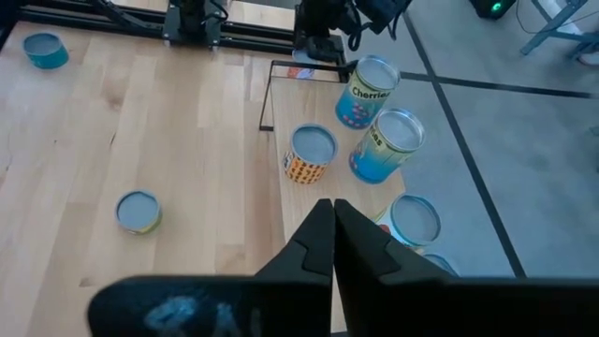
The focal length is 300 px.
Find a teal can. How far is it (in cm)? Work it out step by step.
Position in the image: (44, 50)
Edges: (35, 34), (55, 67)
Size in the image = sqrt((55 - 35)^2 + (67 - 34)^2) = 39 px
True size: about 7.5 cm
Distance = focal length * true size / size in the image = 300 * 7.5 / 39 = 57.7 cm
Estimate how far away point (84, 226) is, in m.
0.471
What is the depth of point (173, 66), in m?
0.673
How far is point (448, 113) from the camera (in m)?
2.138
